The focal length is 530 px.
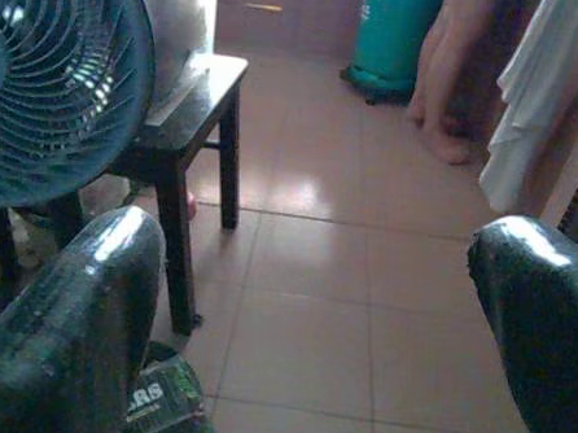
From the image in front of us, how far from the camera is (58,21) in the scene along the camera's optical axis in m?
0.361

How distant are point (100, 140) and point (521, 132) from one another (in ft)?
3.262

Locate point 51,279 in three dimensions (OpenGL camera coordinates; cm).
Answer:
(-3.1, -0.8, -6.9)

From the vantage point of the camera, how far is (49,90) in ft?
1.243

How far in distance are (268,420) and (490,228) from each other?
834 millimetres

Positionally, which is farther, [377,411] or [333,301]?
[333,301]

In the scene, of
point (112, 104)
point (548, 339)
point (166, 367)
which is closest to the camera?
point (548, 339)

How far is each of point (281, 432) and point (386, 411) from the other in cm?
18.0

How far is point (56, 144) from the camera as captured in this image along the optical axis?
39.9cm

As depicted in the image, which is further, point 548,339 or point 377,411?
point 377,411

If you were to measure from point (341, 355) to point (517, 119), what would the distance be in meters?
0.630

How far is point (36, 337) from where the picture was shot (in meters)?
0.061

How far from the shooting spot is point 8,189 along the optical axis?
0.410 m

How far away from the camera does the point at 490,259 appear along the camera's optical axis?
0.090 meters

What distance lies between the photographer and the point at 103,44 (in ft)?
1.226

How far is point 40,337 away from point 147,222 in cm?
3.2

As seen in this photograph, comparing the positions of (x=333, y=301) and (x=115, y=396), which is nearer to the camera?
(x=115, y=396)

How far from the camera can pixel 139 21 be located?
372 mm

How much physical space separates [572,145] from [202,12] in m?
0.746

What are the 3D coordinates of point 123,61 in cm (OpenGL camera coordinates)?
(-12.1, 11.4, -38.1)

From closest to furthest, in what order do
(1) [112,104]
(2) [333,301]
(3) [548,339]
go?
1. (3) [548,339]
2. (1) [112,104]
3. (2) [333,301]

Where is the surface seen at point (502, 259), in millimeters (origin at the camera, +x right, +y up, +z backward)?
(35, -7, -86)

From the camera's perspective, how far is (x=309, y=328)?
3.288 ft
